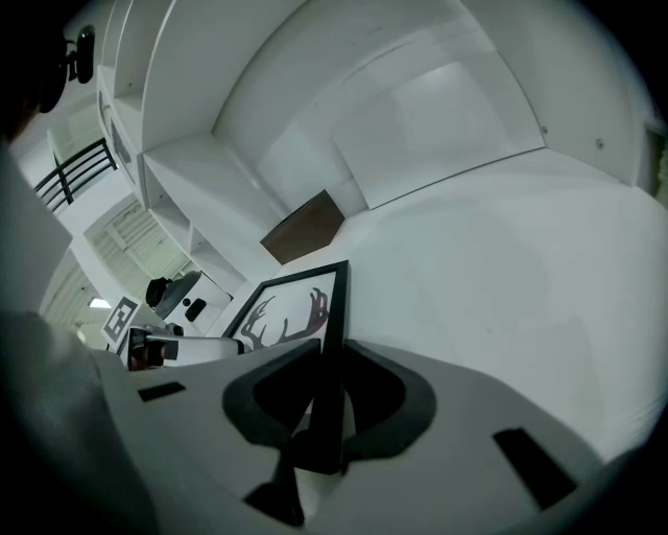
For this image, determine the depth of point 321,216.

0.350 meters.

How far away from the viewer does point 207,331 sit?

0.836 meters.

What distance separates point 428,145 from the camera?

0.229 meters.

